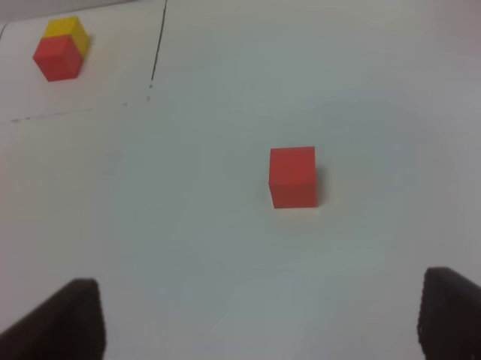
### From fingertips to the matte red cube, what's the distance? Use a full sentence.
Distance from the claw tips to the matte red cube is estimated at 0.281 m.

